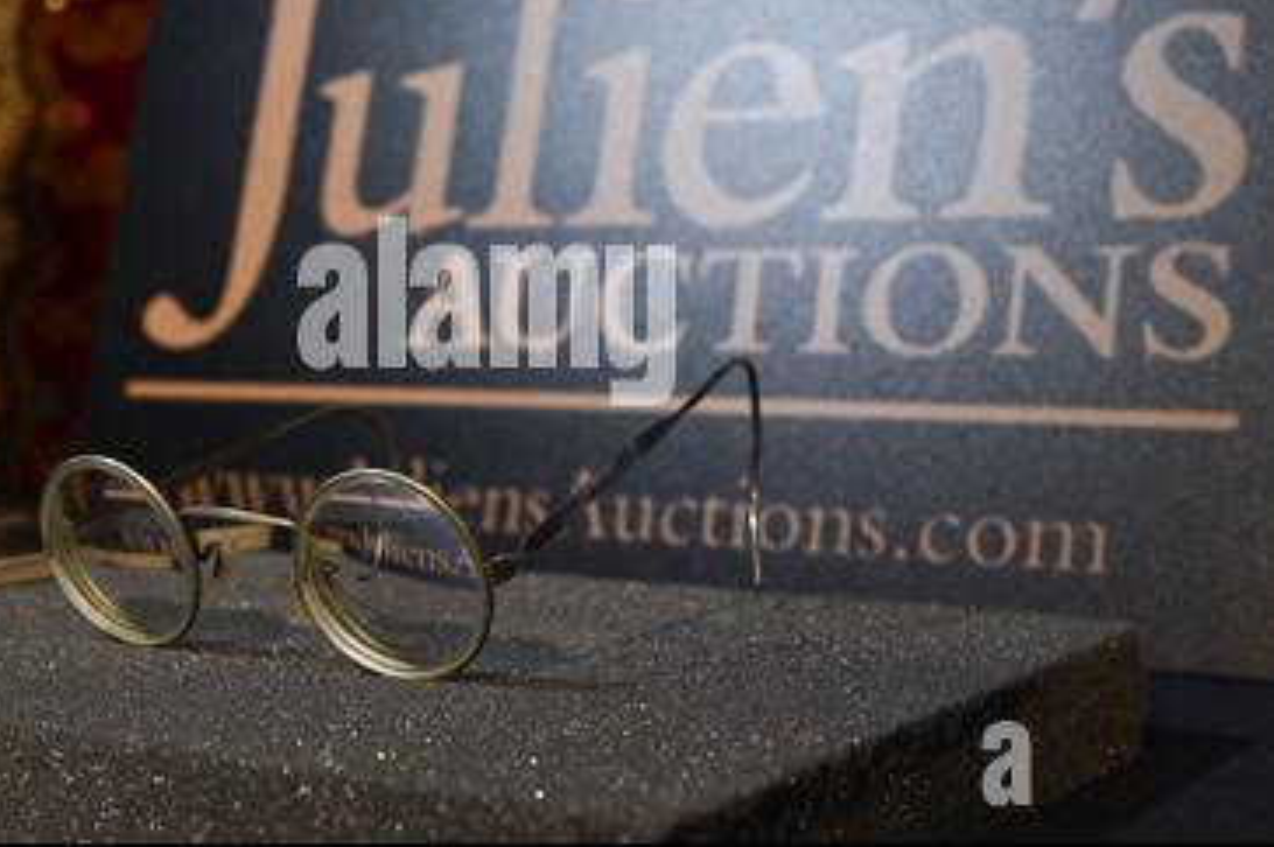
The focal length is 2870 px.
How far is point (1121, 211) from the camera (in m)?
0.707
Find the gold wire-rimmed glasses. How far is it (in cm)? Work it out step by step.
Position in the image: (334, 540)
Edge pixels: (54, 561), (754, 526)
Size in pixels = √((754 - 54)² + (561 - 526)²) = 701 px
True size ≈ 14.4 cm
Distance from the camera = focal length · true size / size in pixels = 2870 · 14.4 / 701 = 59.0 cm
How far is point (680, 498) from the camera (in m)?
0.759
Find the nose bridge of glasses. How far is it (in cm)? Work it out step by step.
Position in the image: (232, 530)
Edge pixels: (180, 516), (292, 530)
Size in pixels = √((292 - 180)² + (530 - 516)²) = 113 px
True size ≈ 2.8 cm
Distance from the camera = focal length · true size / size in pixels = 2870 · 2.8 / 113 = 71.1 cm
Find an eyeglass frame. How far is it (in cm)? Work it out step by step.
Position in the image: (306, 547)
Edge pixels: (54, 568), (761, 484)
Size in pixels = √((761 - 54)² + (568 - 484)²) = 712 px
True size ≈ 15.1 cm
Distance from the camera = focal length · true size / size in pixels = 2870 · 15.1 / 712 = 60.9 cm
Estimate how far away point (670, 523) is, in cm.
76.0
